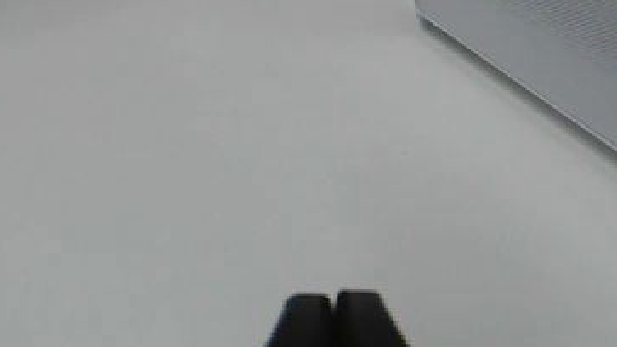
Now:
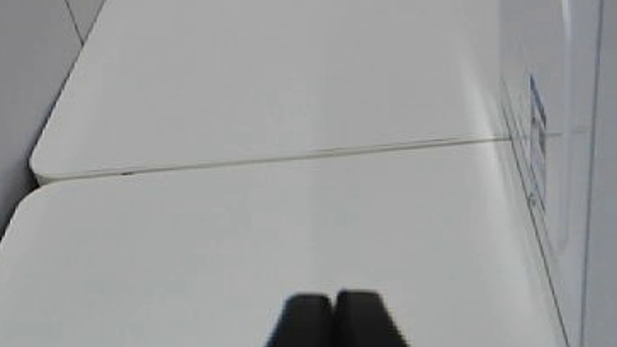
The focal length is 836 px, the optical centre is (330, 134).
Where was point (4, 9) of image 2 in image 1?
out of view
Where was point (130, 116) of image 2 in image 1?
out of view
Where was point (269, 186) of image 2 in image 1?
out of view
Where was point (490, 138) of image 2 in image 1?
out of view
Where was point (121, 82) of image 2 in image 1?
out of view
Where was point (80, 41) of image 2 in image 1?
out of view
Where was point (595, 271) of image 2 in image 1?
out of view
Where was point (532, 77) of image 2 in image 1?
out of view
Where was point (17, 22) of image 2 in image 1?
out of view
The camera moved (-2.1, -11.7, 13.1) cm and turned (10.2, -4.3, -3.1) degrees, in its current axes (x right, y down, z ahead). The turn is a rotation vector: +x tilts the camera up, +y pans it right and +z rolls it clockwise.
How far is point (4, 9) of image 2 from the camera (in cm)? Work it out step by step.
Same point in image 1: out of view, so can't triangulate
Depth: about 68.1 cm
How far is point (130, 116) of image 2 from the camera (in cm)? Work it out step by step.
Same point in image 1: out of view, so can't triangulate
Depth: about 73.5 cm
